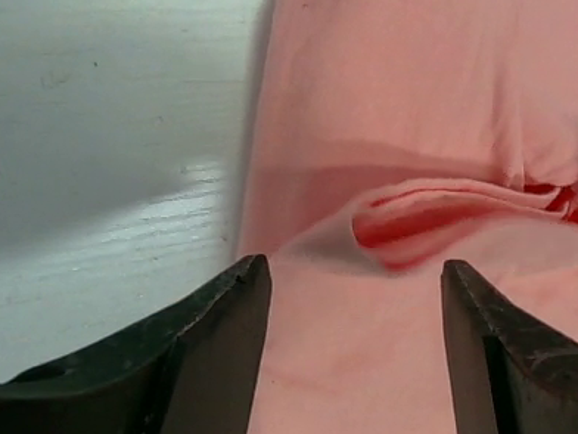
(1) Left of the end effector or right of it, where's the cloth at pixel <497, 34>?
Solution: Right
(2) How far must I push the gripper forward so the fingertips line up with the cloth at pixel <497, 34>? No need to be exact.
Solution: Approx. 0.09 m
